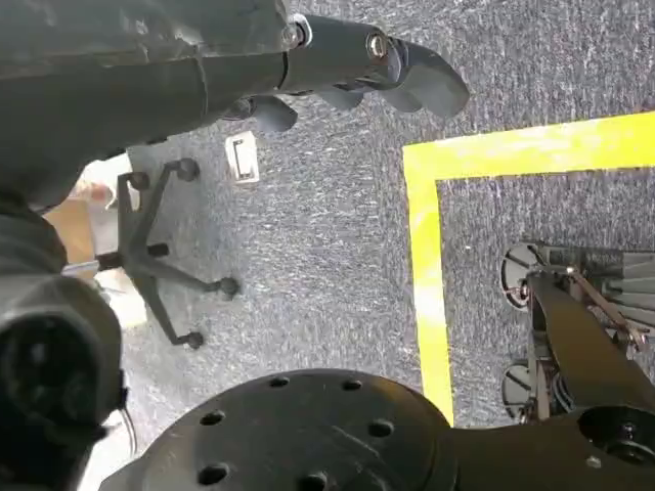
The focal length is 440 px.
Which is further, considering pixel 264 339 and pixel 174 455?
pixel 264 339

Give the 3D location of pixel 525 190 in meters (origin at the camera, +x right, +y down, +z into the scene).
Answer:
(0.291, -0.080, 0.625)

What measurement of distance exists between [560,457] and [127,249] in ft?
4.65

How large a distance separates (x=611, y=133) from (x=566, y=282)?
19.9cm

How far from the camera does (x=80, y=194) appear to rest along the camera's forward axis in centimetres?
158.7

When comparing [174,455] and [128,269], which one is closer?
[174,455]

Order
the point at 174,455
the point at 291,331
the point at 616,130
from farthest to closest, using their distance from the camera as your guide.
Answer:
the point at 291,331, the point at 616,130, the point at 174,455

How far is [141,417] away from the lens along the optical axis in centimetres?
217.3

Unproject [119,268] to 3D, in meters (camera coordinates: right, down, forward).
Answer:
(-0.661, 0.074, 1.431)

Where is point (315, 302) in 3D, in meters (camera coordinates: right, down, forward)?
(-0.026, 0.134, 1.041)

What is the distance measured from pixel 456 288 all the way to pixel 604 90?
369 millimetres

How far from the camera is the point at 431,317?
0.80 m

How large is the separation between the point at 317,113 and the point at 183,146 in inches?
22.37

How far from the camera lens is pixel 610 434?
0.770 feet

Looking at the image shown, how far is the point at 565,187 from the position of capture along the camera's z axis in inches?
23.03

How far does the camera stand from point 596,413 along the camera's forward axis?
241 mm

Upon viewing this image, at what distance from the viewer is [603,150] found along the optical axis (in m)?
0.54

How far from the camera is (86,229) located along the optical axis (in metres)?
1.63

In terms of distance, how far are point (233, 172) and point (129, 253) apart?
49.9cm

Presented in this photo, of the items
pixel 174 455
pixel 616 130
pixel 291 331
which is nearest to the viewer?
pixel 174 455

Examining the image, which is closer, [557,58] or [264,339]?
[557,58]

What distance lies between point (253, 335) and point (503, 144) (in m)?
0.89

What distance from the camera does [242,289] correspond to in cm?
125.3
